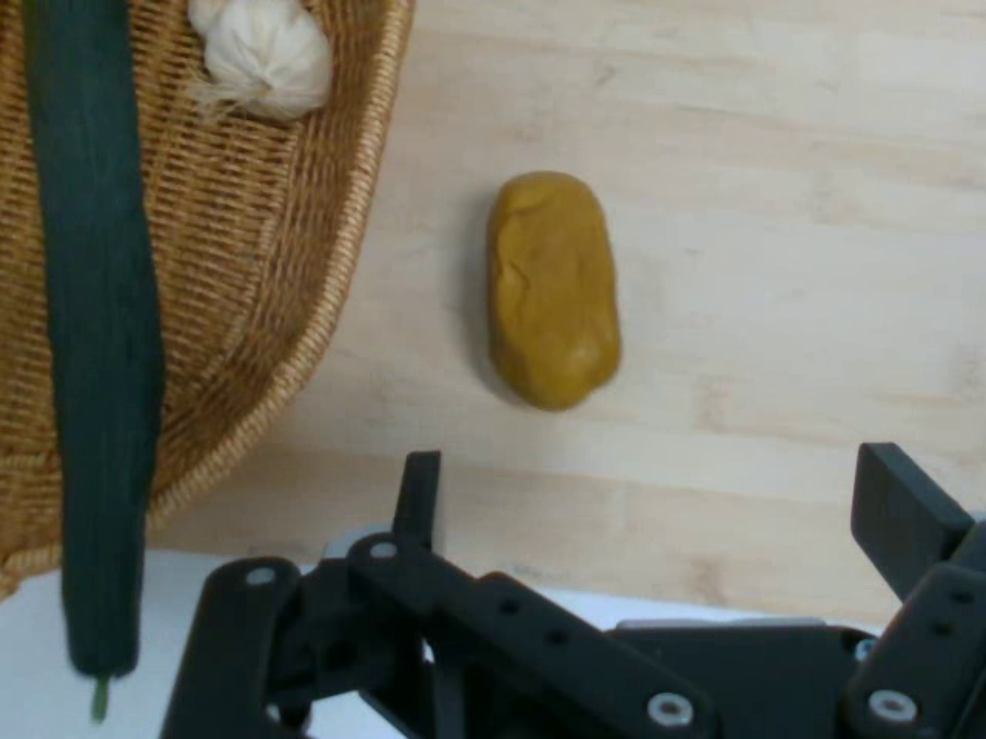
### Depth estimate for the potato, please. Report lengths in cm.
34.5 centimetres

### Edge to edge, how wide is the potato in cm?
4.8 centimetres

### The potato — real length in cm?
9.2 centimetres

